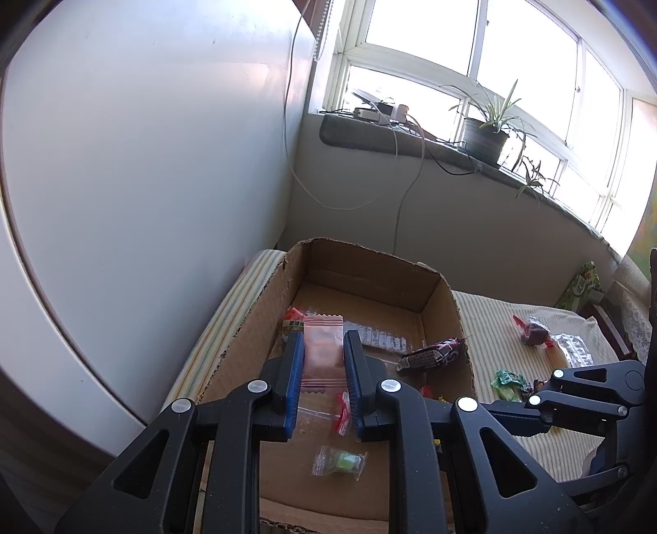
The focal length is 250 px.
the pink sachet at (322,349)/the point at (415,93) farther from lens ... the point at (415,93)
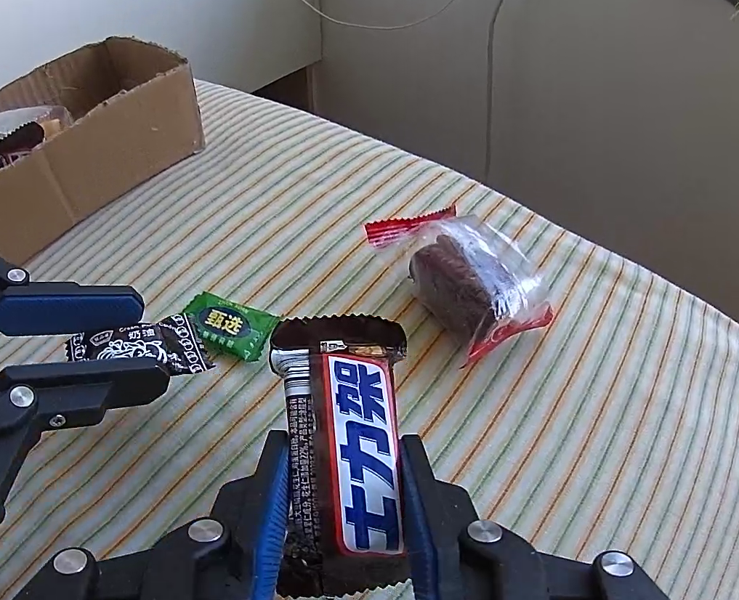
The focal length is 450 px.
the point at (341,479)/the wrapped cake at (470,288) farther from lens ... the wrapped cake at (470,288)
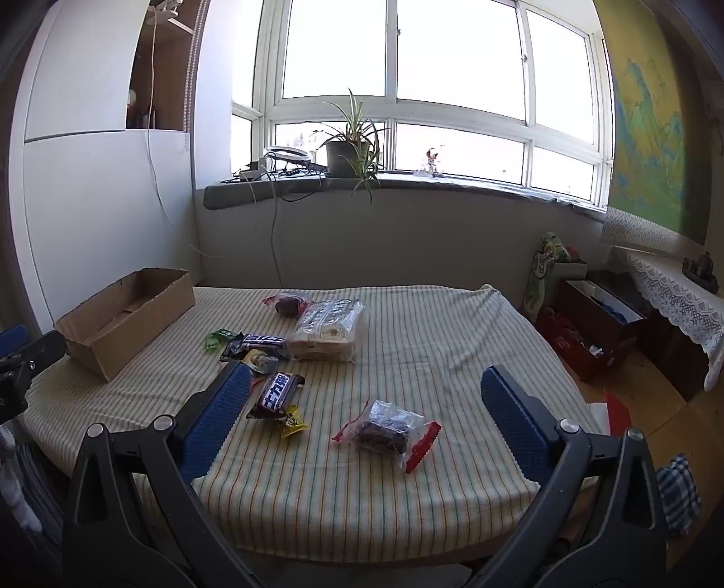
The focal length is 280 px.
the dark cake at (389,432)/the green packet at (218,338) farther from lens ... the green packet
